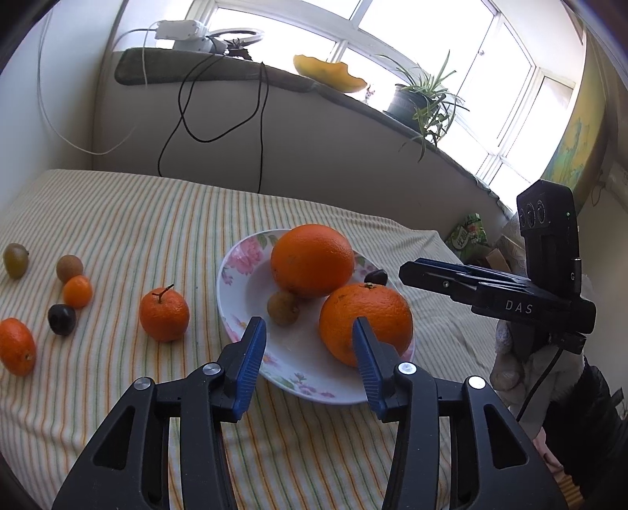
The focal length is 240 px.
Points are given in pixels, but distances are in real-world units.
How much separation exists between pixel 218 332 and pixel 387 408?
141 millimetres

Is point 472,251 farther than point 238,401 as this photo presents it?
Yes

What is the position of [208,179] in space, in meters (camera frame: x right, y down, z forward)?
(-0.220, -0.178, 0.475)

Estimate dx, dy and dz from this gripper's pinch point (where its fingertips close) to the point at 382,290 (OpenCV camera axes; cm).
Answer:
(5.4, -1.3, 4.1)

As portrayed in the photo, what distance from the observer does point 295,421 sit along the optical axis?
0.446 feet

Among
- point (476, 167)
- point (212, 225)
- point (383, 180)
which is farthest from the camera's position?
point (476, 167)

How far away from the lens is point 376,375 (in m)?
0.074

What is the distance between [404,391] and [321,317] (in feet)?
0.362

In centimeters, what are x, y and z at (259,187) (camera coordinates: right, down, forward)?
(-11.6, -17.0, 53.5)

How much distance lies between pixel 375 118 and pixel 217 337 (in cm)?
54.0

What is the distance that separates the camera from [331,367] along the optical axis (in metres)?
0.166

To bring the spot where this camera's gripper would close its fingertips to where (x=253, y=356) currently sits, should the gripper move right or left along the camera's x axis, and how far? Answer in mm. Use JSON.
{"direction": "left", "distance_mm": 23}

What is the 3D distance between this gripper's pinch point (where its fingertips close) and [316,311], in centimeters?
8.3

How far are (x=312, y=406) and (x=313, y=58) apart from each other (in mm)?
566

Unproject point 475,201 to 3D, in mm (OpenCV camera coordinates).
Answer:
(629, -227, 734)

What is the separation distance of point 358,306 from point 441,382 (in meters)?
0.093

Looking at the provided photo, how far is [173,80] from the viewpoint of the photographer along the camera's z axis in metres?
0.302

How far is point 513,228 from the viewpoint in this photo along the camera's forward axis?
84.9cm

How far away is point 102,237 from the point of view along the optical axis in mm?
173

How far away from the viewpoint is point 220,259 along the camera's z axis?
222mm

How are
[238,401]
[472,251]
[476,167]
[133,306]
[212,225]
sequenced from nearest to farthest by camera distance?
[238,401] < [133,306] < [212,225] < [472,251] < [476,167]

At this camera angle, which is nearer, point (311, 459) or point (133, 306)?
point (311, 459)

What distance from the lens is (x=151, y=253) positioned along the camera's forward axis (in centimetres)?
18.9

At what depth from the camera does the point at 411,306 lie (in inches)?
11.13

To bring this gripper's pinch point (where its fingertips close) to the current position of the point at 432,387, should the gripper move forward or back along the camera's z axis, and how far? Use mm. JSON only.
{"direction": "back", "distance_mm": 69}

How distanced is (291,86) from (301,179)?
223 mm
